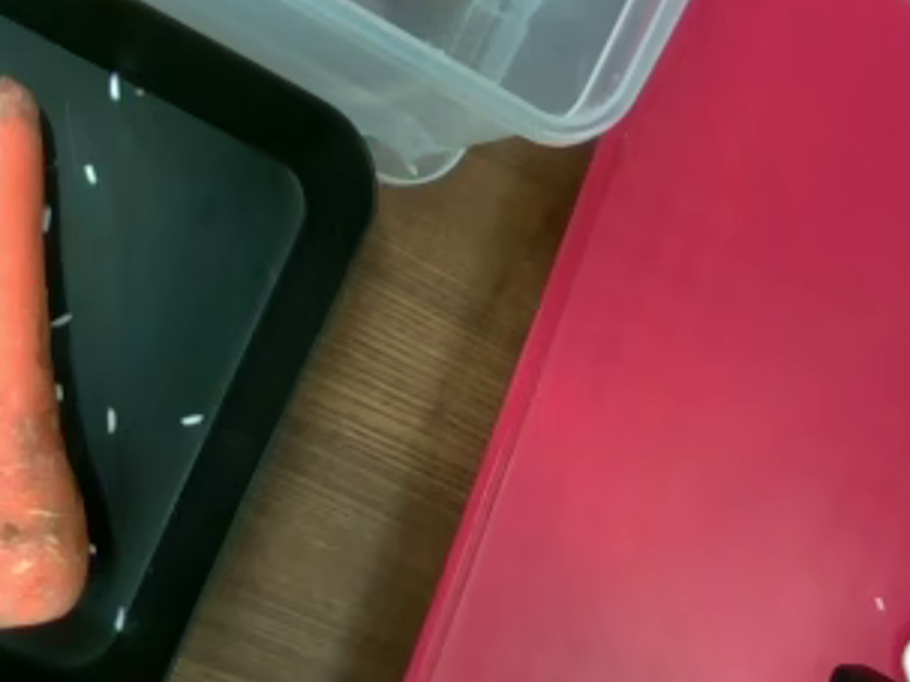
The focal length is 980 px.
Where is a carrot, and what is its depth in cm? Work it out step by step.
Pixel: (10, 545)
Endpoints: (12, 82), (12, 626)
Size in pixels = 626 − 82 = 544 px
True size ≈ 14.5 cm
Depth = focal length × true size ÷ size in pixels = 980 × 14.5 ÷ 544 = 26.1 cm
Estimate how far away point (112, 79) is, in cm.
28.2
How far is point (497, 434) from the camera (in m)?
0.320
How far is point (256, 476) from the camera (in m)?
0.271
